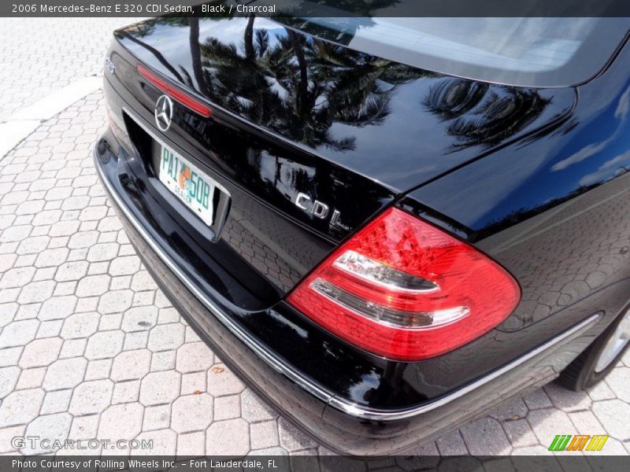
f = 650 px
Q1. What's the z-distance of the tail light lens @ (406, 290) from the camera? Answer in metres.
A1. 1.42 m

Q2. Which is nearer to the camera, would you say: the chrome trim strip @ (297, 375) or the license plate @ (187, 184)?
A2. the chrome trim strip

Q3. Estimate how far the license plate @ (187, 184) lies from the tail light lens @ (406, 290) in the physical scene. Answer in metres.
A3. 0.75 m

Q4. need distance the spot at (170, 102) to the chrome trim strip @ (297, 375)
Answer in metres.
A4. 0.81 m

